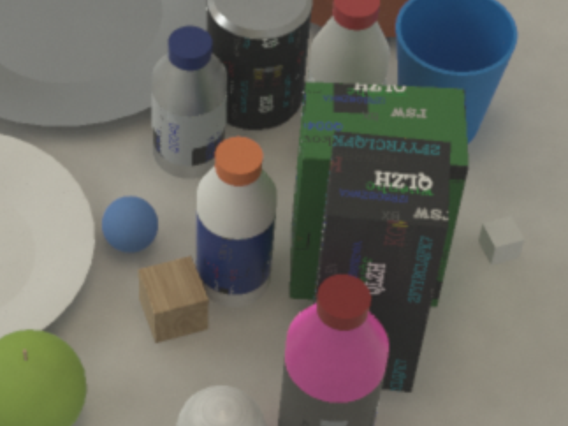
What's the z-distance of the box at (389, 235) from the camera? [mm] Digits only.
977
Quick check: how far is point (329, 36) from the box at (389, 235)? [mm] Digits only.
194
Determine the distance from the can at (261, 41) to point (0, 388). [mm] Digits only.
307
